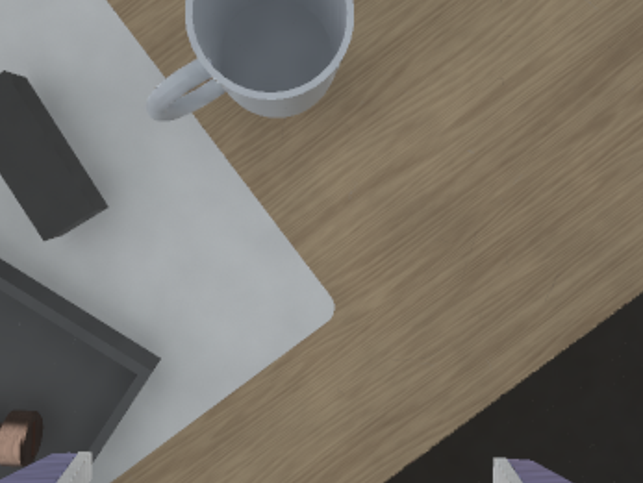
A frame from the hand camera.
closer to camera (the block seen at 30,154 vs the surface at 443,391) = The block seen at 30,154
the bolt seen at 2,437 distance from lens = 14 in
the mug seen at 262,26 z-depth = 14 in
the surface at 516,58 depth estimate = 14 in
viewer distance to the surface at 490,165 = 15 in
the surface at 269,21 depth value = 14 in
measured depth of the surface at 84,215 = 13 in
